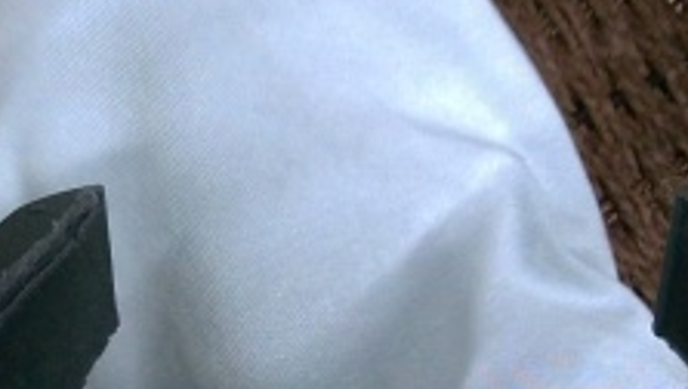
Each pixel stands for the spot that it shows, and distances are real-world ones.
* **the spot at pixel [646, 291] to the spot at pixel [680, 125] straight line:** 5 cm
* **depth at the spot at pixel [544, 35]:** 20 cm
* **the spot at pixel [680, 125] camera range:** 19 cm
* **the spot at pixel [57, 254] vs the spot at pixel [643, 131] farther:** the spot at pixel [643, 131]
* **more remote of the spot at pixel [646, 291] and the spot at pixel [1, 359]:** the spot at pixel [646, 291]
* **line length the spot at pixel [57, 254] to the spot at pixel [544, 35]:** 16 cm
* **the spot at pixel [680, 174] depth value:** 19 cm
